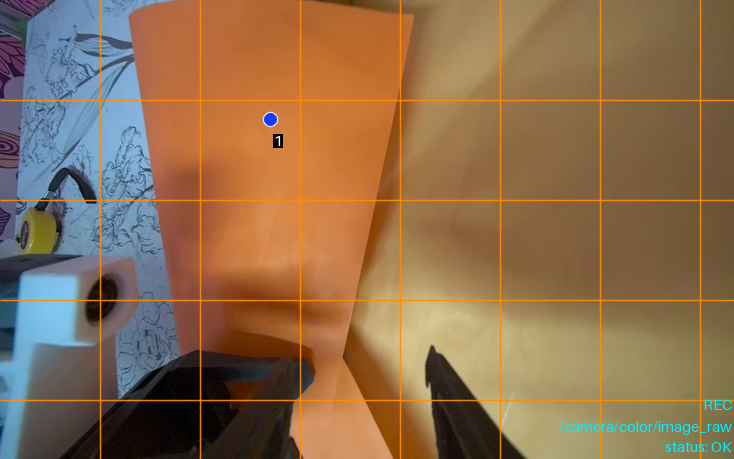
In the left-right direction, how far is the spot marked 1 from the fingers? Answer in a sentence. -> The left/right displacement of the spot marked 1 relative to the tool tip is 5.0 centimetres to the left.
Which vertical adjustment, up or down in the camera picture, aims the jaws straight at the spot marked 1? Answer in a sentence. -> For the jaws to point directly at the spot marked 1, the camera frame direction is up.
